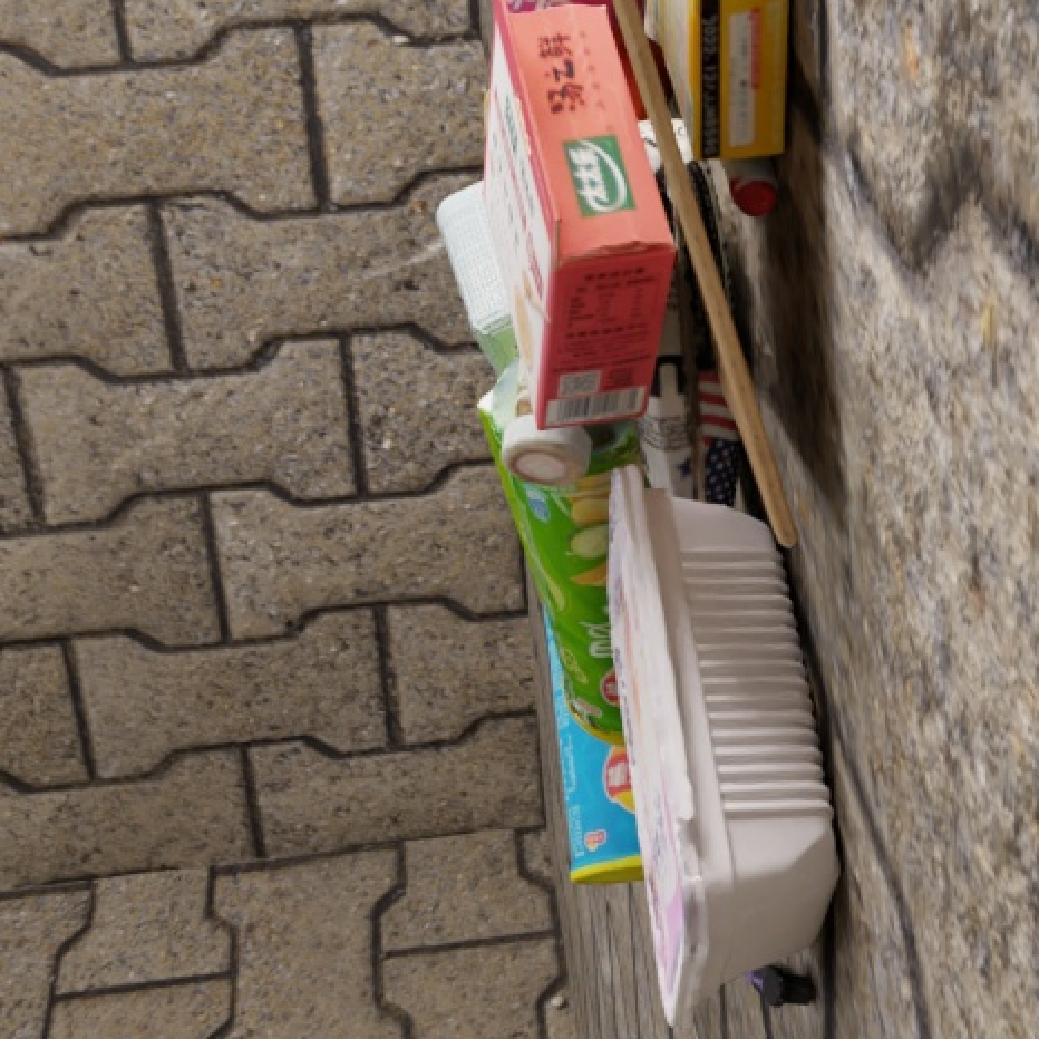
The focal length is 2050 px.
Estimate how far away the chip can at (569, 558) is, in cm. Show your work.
Opposite edges: (508, 371), (619, 741)
Physical size parallel to the image plane ≈ 17.2 cm
Size in pixels = sqrt((619 - 508)^2 + (741 - 371)^2) = 386 px
Depth = focal length * physical size / size in pixels = 2050 * 17.2 / 386 = 91.3 cm
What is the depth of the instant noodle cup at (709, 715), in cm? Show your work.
Opposite edges: (617, 470), (688, 1016)
Physical size parallel to the image plane ≈ 19.7 cm
Size in pixels = sqrt((688 - 617)^2 + (1016 - 470)^2) = 551 px
Depth = focal length * physical size / size in pixels = 2050 * 19.7 / 551 = 73.3 cm
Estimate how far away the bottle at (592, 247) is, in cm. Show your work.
Opposite edges: (543, 9), (618, 422)
Physical size parallel to the image plane ≈ 17.2 cm
Size in pixels = sqrt((618 - 543)^2 + (422 - 9)^2) = 420 px
Depth = focal length * physical size / size in pixels = 2050 * 17.2 / 420 = 84.0 cm
